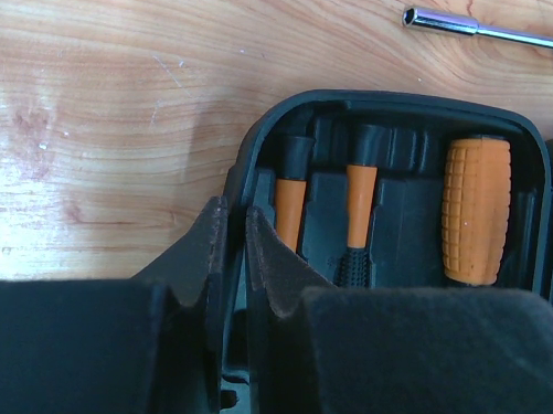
### Keeping the gripper fixed, which way in the image must the big orange-handled screwdriver at (353, 272) be moved to line up with it: left or right?
Left.

### Which horizontal direction does the thick orange handle at (289, 189) take toward the chrome rod at (419, 18) in this image, right or left?
Right.

### Regarding the picture, is the big orange-handled screwdriver at (353, 272) down or up from the chrome rod at (419, 18)?
Down.

### Would advancing the gripper 40 millimetres along its pointing direction leave the fingertips short of the point level with the chrome rod at (419, 18)? (Y/N)
Y.

### In the image, should the chrome rod at (419, 18) move up or down to reach the thick orange handle at (289, 189)?
Down.

